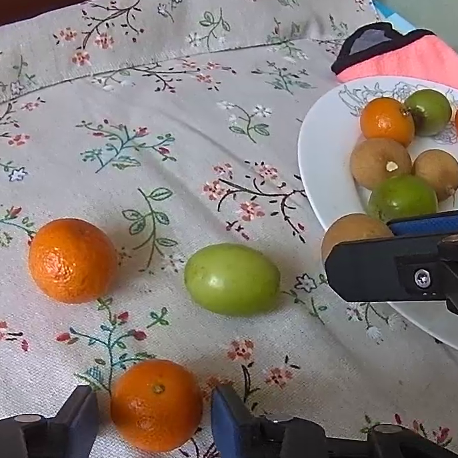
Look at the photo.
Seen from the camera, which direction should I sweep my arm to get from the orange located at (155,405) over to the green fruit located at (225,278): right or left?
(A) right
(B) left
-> (A)
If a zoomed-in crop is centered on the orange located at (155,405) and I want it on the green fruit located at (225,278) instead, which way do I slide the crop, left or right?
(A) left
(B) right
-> (B)
